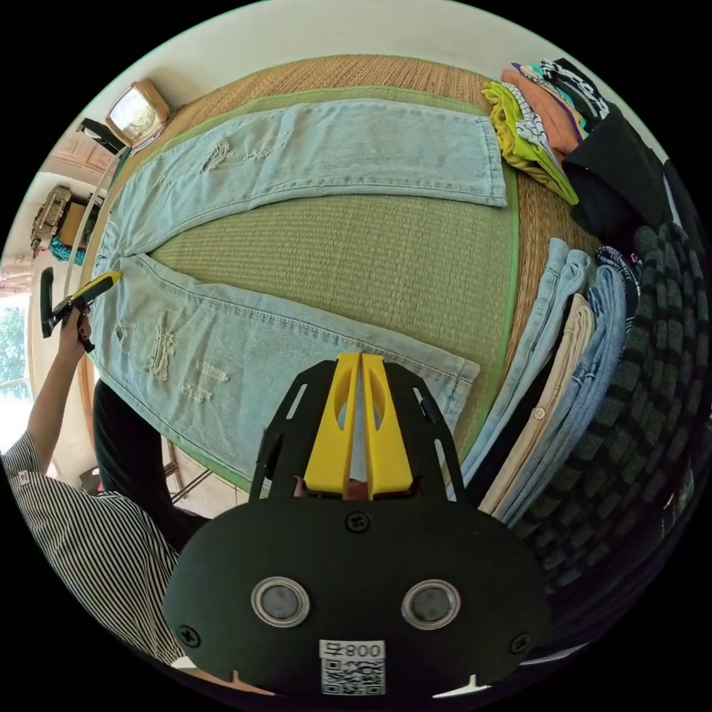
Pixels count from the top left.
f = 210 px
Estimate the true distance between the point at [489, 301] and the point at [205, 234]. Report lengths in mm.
About 388 millimetres, straight-line.
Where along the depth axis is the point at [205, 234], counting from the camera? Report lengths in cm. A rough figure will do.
It's roughly 22 centimetres from the lens.
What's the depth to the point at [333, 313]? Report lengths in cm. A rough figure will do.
Roughly 21 centimetres from the viewpoint.
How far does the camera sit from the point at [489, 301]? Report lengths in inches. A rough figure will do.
Depth: 7 inches.
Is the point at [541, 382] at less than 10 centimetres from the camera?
nope
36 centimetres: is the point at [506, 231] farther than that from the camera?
nope
